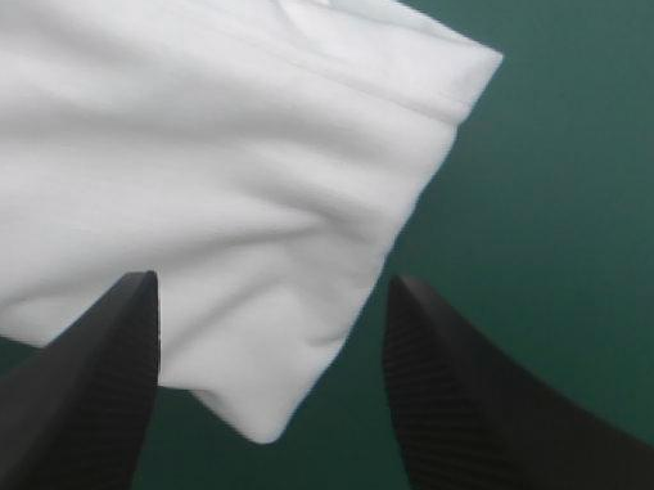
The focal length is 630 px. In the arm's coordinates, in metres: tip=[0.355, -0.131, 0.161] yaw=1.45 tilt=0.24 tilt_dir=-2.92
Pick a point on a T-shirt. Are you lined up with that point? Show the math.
T-shirt: at (112, 91)
Spot straight below the gripper: (289, 215)
Gap right in the image ≈ -0.060 m
Gap up in the image ≈ 0.039 m
Image right, in the arm's axes = (cos(yaw), sin(yaw)) = (cos(1.45), sin(1.45)) = (0.121, 0.993)
Image up, in the arm's axes = (-sin(yaw), cos(yaw)) = (-0.993, 0.121)
Move = gap right × image right + gap up × image up = -0.060 × (0.121, 0.993) + 0.039 × (-0.993, 0.121) = (-0.046, -0.055) m
Goal = tip + move = (0.355, -0.131) + (-0.046, -0.055) = (0.309, -0.186) m
Length of the move = √((-0.046)² + (-0.055)²) = 0.072 m
Lined up (within 0.02 m)? 0.072 ≥ 0.02, so no
